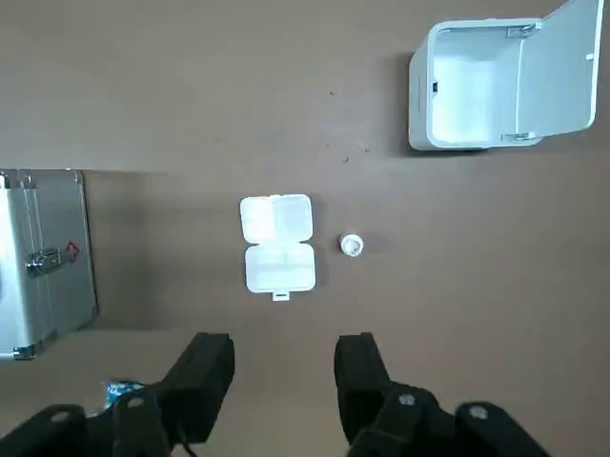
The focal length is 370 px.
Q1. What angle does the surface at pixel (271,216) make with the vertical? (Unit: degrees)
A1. 80 deg

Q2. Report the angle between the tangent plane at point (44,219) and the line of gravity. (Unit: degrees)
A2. 0 deg

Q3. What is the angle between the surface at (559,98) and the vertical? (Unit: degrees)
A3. 6 deg

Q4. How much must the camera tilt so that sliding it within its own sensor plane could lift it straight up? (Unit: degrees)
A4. 81 deg

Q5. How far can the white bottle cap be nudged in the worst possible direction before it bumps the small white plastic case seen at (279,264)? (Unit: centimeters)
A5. 4 cm

